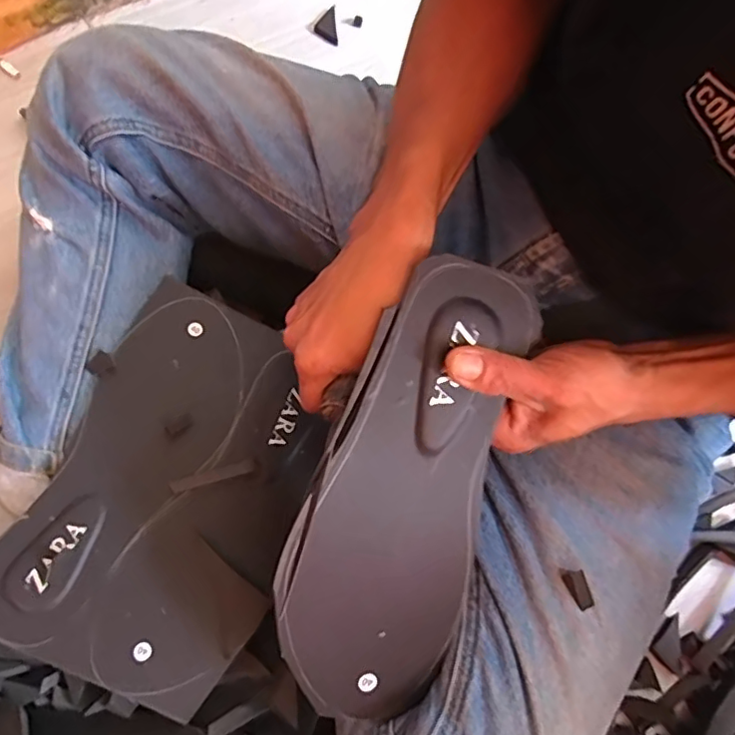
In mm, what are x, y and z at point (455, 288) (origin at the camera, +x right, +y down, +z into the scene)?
(46, -41, 299)

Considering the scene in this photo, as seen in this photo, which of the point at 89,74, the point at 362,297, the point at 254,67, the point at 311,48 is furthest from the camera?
the point at 311,48

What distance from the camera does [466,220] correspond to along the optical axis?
412mm

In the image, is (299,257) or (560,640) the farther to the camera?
(299,257)

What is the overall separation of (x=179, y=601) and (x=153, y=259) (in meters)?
0.245

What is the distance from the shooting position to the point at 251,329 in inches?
16.69

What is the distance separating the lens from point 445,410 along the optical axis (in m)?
0.299

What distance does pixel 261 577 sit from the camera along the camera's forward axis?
373 mm

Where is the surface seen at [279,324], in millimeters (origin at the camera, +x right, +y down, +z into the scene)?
(-80, -39, 499)

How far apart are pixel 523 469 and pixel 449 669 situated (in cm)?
12.7

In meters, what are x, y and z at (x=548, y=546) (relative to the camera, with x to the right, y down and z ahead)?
(0.108, 0.108, 0.345)

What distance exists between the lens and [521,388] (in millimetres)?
294

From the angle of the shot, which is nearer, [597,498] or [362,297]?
[362,297]

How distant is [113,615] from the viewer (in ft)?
1.134

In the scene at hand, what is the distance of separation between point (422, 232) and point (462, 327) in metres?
0.057

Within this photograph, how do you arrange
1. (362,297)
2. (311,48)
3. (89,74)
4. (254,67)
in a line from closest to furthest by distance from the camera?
(362,297)
(89,74)
(254,67)
(311,48)

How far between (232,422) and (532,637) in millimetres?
234

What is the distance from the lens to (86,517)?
35.6 centimetres

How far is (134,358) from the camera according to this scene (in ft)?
1.286

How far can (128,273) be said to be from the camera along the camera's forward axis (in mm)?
399

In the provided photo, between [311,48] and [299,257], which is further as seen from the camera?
[311,48]

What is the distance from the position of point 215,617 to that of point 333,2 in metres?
0.670

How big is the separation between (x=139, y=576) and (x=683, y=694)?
1.355 ft
